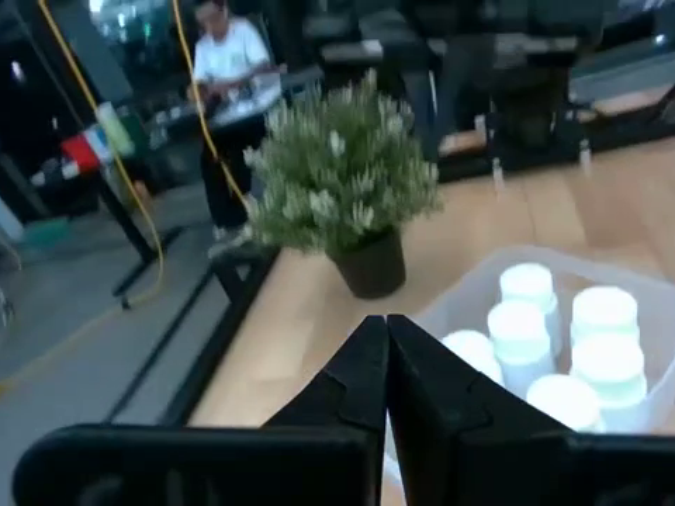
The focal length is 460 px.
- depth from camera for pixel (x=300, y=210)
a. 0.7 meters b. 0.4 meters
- b
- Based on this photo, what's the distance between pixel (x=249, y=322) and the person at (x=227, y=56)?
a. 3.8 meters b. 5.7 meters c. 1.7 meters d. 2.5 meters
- d
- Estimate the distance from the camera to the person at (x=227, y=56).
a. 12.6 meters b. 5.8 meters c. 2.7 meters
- c
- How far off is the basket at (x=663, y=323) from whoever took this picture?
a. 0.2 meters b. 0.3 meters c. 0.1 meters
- b
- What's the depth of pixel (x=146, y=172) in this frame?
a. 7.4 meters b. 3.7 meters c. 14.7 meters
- b
